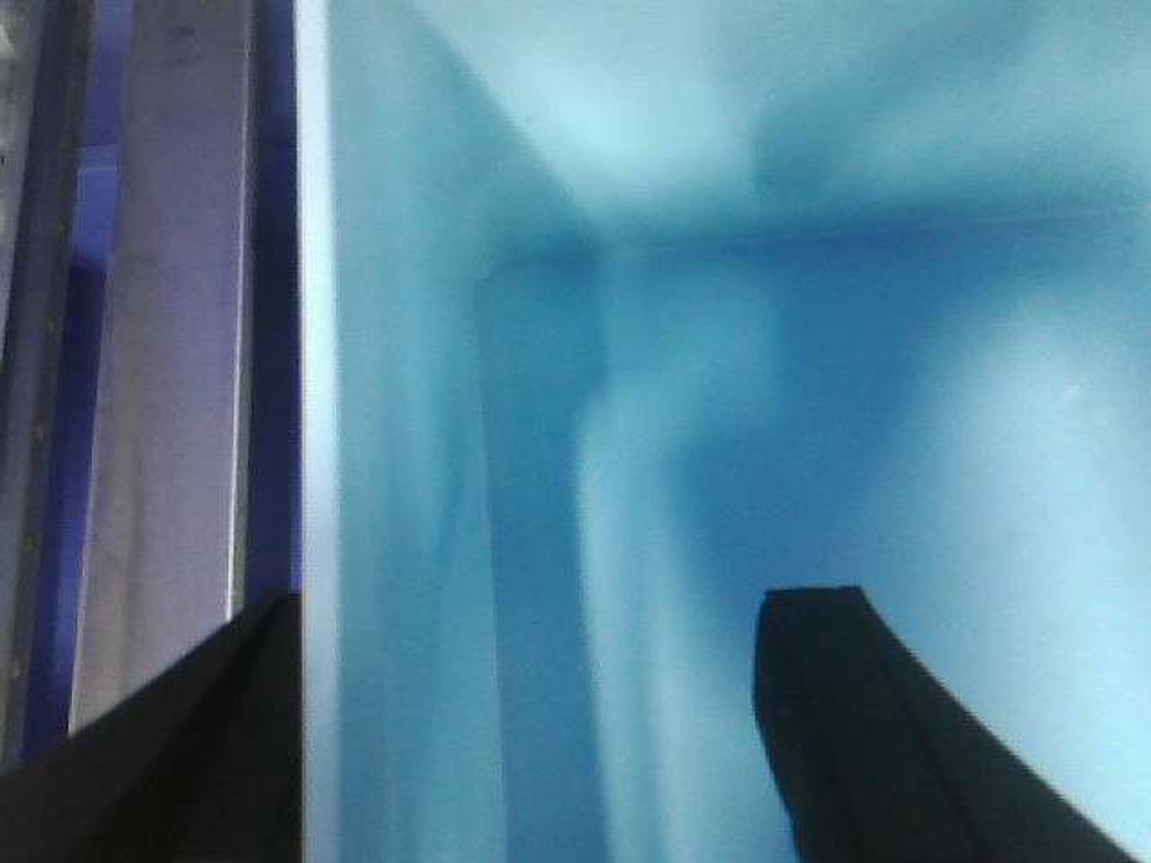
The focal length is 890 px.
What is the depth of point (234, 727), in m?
0.09
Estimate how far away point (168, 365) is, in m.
0.21
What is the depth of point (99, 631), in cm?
19.6
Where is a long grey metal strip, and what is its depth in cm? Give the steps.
Pixel: (169, 450)
Opposite edges: (102, 358), (245, 369)
Size in pixels = √((245 − 102)² + (369 − 358)²) = 143 px
True size ≈ 3.4 cm
Distance from the camera = focal length × true size ÷ size in pixels = 890 × 3.4 ÷ 143 = 21.2 cm
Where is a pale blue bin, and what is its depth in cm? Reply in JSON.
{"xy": [709, 304], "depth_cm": 20.4}
